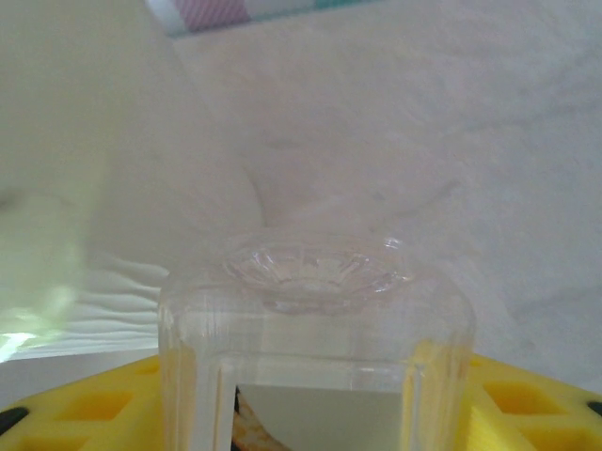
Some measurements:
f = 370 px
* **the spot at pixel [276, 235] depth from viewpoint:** 0.363 metres
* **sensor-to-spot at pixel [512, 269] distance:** 0.311 metres
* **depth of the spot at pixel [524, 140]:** 0.344 metres
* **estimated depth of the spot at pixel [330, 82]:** 0.414 metres
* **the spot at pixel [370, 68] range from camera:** 0.409 metres
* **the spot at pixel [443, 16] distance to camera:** 0.410 metres
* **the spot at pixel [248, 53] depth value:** 0.454 metres
